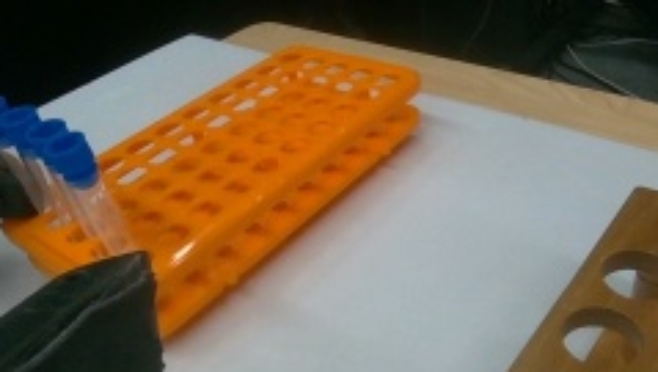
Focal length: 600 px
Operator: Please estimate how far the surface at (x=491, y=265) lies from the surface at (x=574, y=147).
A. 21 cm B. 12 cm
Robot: B
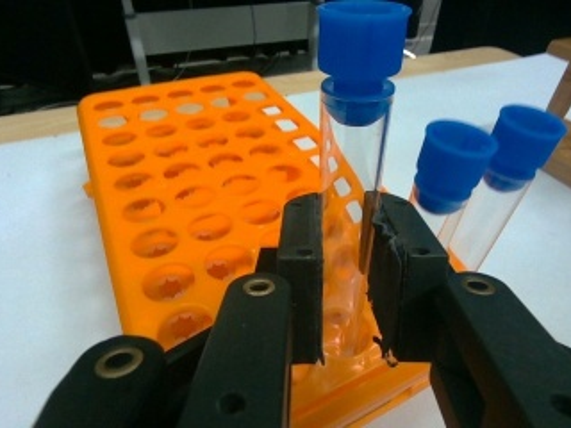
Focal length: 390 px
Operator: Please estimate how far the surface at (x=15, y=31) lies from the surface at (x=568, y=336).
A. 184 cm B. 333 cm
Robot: A
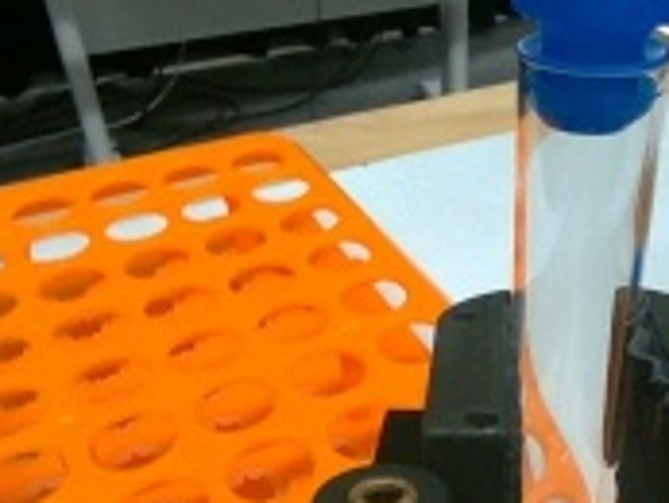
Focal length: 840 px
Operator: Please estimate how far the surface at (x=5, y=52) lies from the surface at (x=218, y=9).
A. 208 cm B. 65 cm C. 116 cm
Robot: B
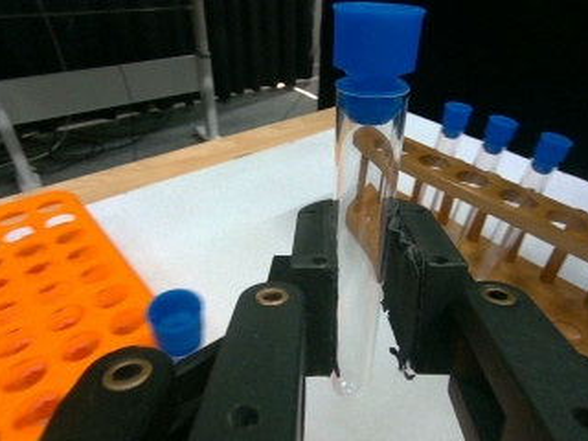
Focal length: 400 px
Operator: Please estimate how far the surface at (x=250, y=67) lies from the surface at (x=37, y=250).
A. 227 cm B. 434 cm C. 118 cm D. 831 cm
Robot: A
